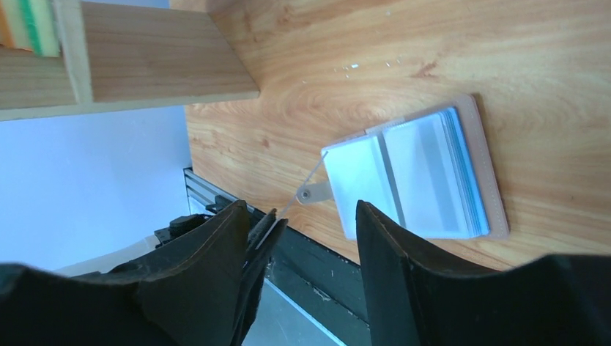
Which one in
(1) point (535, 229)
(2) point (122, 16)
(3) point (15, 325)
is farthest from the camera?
(2) point (122, 16)

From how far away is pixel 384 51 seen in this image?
0.877 feet

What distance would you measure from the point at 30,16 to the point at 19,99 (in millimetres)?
82

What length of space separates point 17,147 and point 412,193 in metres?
0.710

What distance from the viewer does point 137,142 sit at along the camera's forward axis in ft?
2.328

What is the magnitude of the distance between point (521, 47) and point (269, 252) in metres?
0.194

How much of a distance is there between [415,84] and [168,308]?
0.242m

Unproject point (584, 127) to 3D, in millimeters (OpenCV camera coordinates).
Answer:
(157, -26, 177)

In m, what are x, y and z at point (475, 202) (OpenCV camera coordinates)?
(0.121, 0.021, 0.224)

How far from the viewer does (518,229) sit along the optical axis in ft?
0.705

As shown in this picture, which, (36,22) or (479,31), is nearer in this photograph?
(479,31)

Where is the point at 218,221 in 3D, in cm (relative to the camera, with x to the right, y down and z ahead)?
(-3.1, 1.7, 11.3)

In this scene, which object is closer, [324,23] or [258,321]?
[324,23]

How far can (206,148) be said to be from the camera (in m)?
0.649

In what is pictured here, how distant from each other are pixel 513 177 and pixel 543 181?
0.054 ft

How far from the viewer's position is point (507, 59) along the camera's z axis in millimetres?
199

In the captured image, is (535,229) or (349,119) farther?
(349,119)

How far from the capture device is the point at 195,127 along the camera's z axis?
2.225 ft

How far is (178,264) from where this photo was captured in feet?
0.247

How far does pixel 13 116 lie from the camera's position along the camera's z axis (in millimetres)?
285

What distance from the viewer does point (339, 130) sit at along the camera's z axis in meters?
0.331

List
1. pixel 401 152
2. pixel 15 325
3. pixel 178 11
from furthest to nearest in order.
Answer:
pixel 178 11 > pixel 401 152 > pixel 15 325

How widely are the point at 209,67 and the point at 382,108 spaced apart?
10.27 inches
